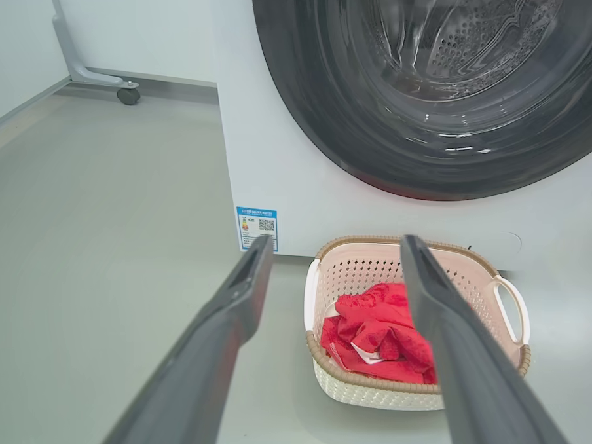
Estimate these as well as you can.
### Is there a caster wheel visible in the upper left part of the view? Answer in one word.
Yes

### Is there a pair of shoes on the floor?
No, there are no shoes on the floor.

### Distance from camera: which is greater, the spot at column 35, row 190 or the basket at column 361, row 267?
The farther one is the spot at column 35, row 190.

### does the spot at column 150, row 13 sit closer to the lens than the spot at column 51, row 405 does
No

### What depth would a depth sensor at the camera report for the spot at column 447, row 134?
That's 43.7 cm.

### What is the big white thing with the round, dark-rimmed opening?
A front-loading washing machine

